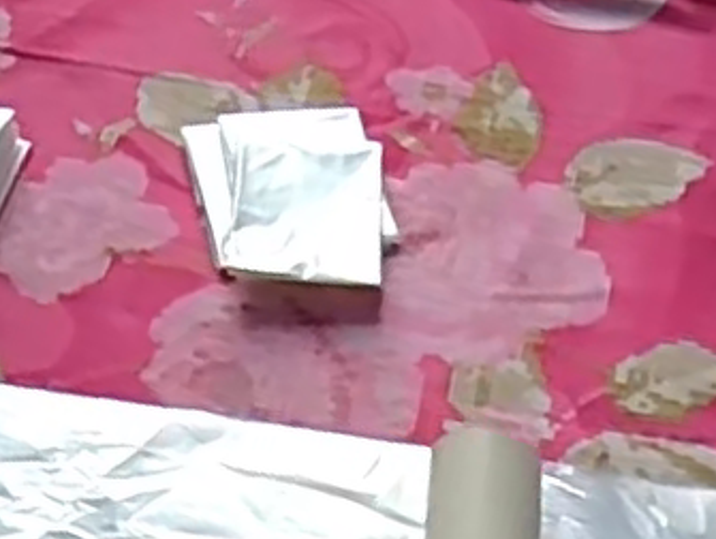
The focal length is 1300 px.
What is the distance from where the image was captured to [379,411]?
1.663ft

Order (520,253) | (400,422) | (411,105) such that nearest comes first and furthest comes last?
(400,422), (520,253), (411,105)

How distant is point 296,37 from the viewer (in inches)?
25.30

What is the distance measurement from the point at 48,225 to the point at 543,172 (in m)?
0.221

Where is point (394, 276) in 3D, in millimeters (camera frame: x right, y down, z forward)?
(15, 3, 546)

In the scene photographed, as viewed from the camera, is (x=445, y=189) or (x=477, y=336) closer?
(x=477, y=336)

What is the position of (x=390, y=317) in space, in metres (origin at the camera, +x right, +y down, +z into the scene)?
(0.013, 0.020, 0.534)

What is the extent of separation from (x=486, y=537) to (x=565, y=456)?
2.89 inches

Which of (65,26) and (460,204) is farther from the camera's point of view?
(65,26)

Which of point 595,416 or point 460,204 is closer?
point 595,416

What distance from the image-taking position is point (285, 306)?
0.538 meters

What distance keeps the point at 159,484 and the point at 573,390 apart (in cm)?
16.6

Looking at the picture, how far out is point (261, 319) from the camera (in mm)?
533

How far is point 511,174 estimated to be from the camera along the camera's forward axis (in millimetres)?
589

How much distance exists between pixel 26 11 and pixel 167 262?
0.604 ft

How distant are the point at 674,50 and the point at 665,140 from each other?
0.185 ft

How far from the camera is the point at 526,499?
17.42 inches

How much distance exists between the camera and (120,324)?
20.93 inches

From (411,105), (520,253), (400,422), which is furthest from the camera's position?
(411,105)

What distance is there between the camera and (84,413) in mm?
499

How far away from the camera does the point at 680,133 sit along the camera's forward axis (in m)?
0.603

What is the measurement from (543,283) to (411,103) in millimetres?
121

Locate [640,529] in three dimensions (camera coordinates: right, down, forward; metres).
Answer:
(0.101, 0.093, 0.464)
